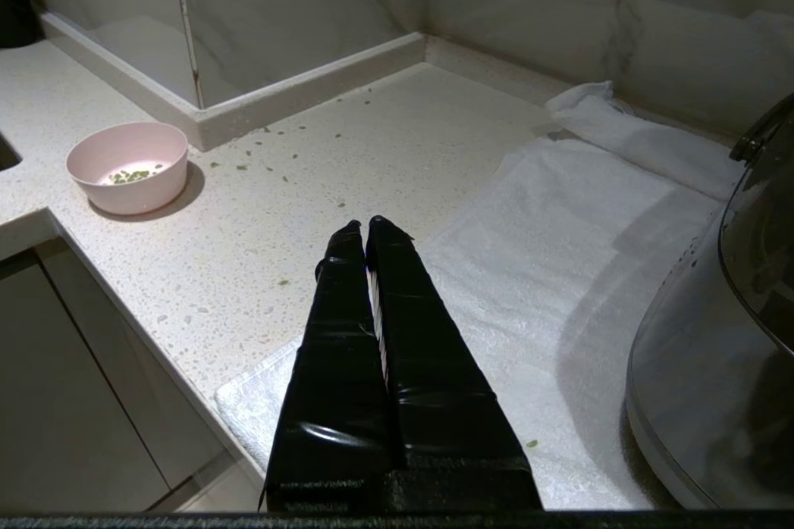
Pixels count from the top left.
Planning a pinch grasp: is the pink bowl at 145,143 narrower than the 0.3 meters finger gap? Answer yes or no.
Yes.
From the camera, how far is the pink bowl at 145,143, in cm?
Estimated at 55.6 centimeters.
